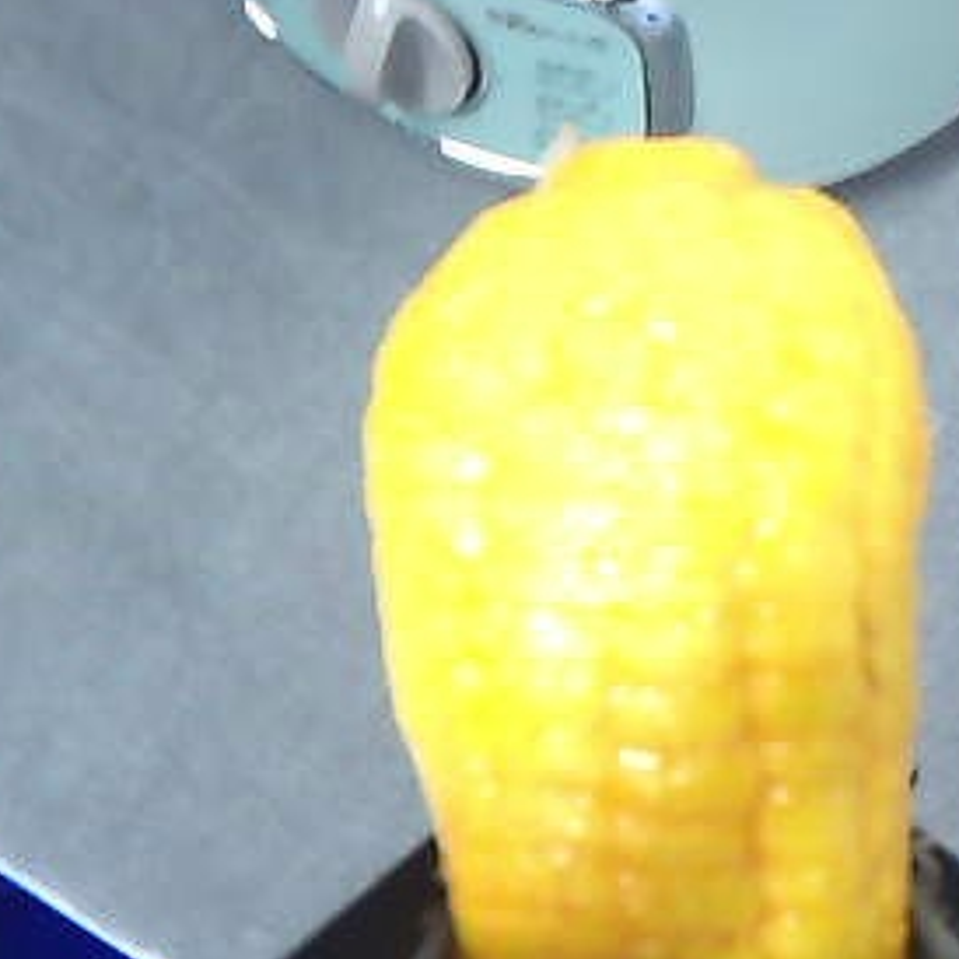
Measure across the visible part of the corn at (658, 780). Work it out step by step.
Real size ≈ 3.3 cm
Edge pixels: (423, 788), (910, 772)
Size in the image = √((910 - 423)² + (788 - 772)²) = 487 px
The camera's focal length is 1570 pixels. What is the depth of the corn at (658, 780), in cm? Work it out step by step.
Depth = focal length · real size / size in the image = 1570 · 3.3 / 487 = 10.6 cm
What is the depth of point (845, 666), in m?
0.102
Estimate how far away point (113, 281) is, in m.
0.413
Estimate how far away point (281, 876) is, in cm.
37.8
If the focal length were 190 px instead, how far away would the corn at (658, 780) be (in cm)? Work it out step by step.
Depth = focal length · real size / size in the image = 190 · 3.3 / 487 = 1.3 cm
